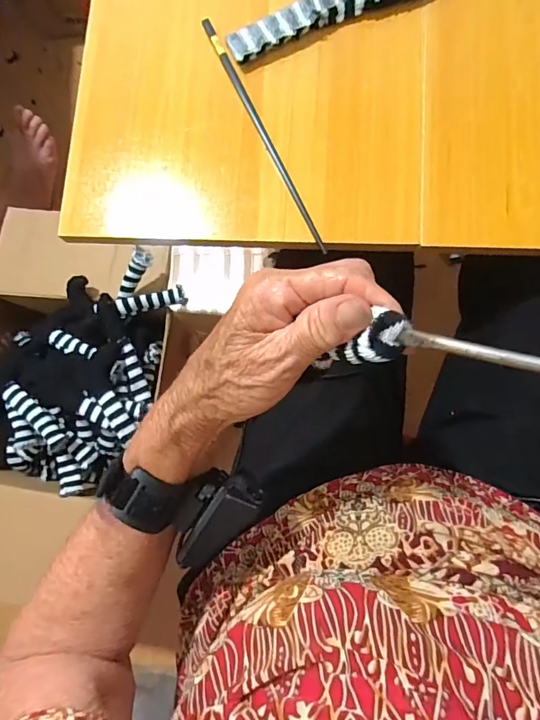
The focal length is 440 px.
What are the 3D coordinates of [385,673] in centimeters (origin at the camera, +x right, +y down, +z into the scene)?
(5.1, 14.0, 19.6)

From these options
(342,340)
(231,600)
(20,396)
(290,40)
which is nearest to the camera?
(342,340)

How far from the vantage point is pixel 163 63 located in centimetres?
38.4

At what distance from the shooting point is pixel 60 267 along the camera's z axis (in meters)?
0.676

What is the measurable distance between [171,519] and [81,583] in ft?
0.205

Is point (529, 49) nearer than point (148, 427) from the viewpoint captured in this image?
No

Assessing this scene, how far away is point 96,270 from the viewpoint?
0.653m

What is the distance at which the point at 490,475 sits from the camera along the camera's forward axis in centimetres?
35.7

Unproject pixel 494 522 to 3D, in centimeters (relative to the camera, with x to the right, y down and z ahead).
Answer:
(15.5, 11.2, 30.3)

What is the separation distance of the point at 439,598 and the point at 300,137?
1.138ft

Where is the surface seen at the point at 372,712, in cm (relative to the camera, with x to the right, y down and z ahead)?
(4.4, 15.0, 18.7)

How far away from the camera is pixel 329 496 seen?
34.2cm

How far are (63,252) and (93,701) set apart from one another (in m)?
0.602

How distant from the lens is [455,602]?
0.249 metres

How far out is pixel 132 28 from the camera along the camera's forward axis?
15.48 inches

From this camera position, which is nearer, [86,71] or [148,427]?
[148,427]

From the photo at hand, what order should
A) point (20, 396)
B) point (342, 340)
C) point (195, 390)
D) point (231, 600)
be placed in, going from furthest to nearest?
point (20, 396), point (231, 600), point (195, 390), point (342, 340)

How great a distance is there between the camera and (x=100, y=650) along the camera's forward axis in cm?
26.9

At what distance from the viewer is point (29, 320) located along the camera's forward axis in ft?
2.289

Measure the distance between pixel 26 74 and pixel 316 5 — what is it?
0.960 metres

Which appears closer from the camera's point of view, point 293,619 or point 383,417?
point 293,619

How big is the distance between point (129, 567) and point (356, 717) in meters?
0.149

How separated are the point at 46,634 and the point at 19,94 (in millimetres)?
1168
